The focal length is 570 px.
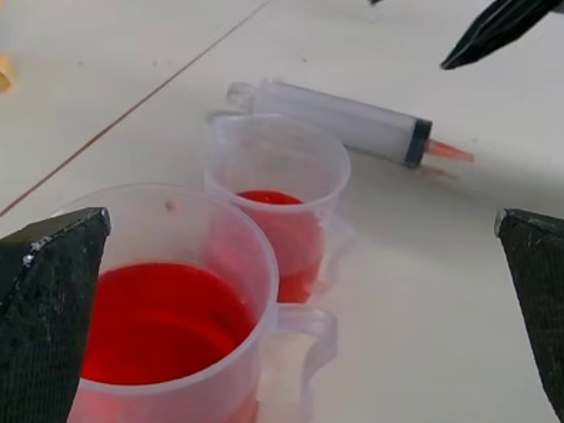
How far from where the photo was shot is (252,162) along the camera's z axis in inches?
12.42

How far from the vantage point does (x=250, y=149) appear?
1.021 ft

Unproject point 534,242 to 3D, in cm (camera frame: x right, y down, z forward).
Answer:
(4.0, 0.5, 9.2)

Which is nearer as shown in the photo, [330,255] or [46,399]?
[46,399]

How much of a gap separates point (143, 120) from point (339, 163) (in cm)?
19.7

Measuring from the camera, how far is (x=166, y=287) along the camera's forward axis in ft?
0.81

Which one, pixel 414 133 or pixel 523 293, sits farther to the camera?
pixel 414 133

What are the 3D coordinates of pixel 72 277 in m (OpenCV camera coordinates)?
(-0.031, 0.010, 0.083)

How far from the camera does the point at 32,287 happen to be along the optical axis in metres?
0.07

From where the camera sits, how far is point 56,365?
76 mm

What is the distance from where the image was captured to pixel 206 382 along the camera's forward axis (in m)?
0.17

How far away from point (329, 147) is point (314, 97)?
0.500 feet

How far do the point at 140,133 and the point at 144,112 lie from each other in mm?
28

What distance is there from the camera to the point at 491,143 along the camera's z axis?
0.46m

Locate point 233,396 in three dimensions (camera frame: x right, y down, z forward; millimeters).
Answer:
(-17, 63, 196)

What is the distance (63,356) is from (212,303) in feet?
0.55

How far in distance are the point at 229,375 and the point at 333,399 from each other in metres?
0.11

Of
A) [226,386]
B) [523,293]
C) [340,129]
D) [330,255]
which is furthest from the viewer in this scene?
[340,129]

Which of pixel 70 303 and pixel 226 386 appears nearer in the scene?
pixel 70 303

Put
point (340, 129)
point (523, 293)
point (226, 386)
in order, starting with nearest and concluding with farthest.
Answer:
1. point (523, 293)
2. point (226, 386)
3. point (340, 129)

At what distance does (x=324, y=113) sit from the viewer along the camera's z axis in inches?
16.87

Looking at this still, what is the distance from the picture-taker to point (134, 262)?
0.24 meters
